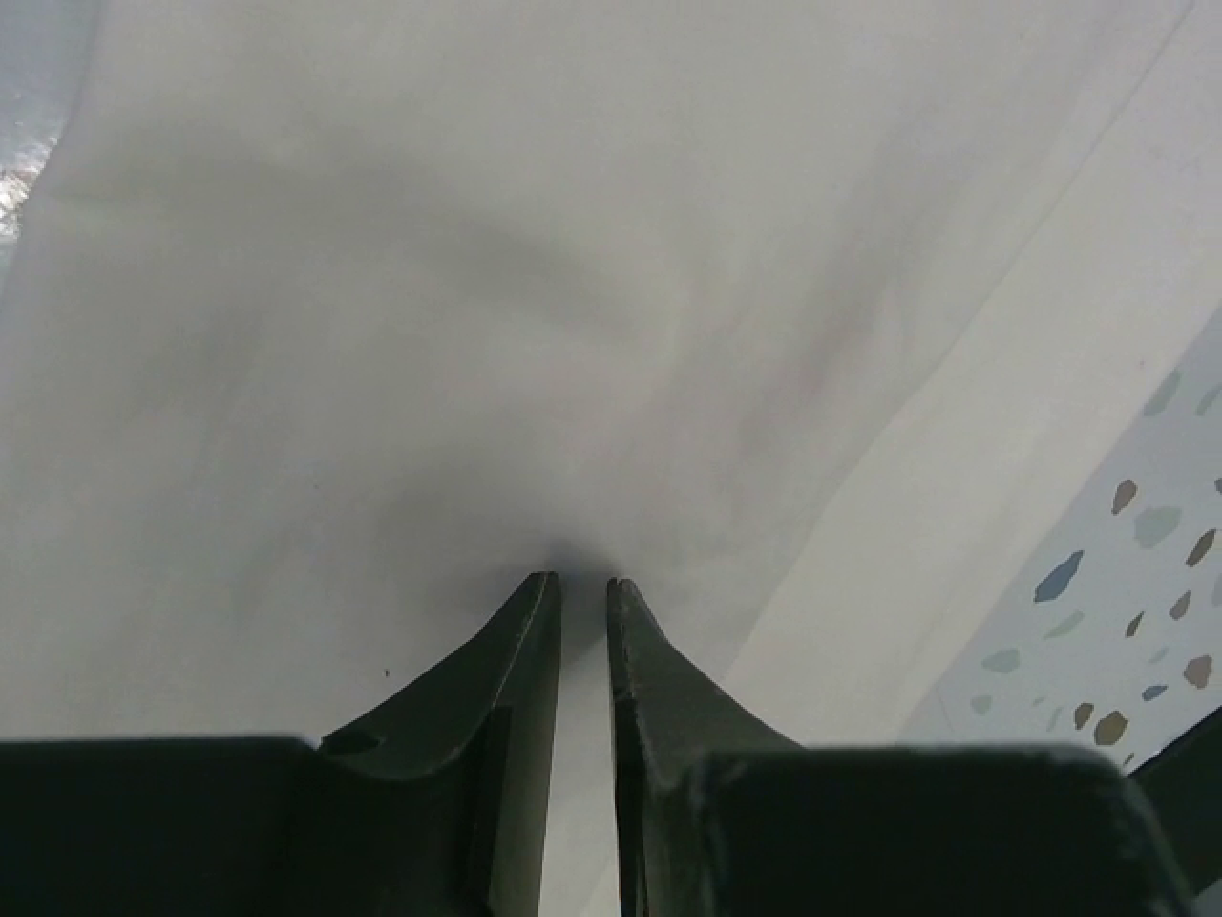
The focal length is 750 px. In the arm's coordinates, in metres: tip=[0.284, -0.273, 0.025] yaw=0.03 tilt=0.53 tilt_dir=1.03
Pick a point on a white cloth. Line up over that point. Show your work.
White cloth: pixel (573, 287)
Going straight down, the gripper lands at: (567, 559)
Offset right in the image ~ 0.002 m
Offset up in the image ~ 0.057 m
Image right, in the arm's axes = (cos(yaw), sin(yaw)) = (cos(0.03), sin(0.03)) = (1.000, 0.030)
Image up, in the arm's axes = (-sin(yaw), cos(yaw)) = (-0.030, 1.000)
Move = offset right * image right + offset up * image up = 0.002 * (1.000, 0.030) + 0.057 * (-0.030, 1.000) = (0.000, 0.057) m
New position = tip + move = (0.284, -0.273) + (0.000, 0.057) = (0.284, -0.216) m
Length of the move = sqrt(0.000**2 + 0.057**2) = 0.057 m
Lined up before the move (within 0.02 m)? 0.057 >= 0.02, so no
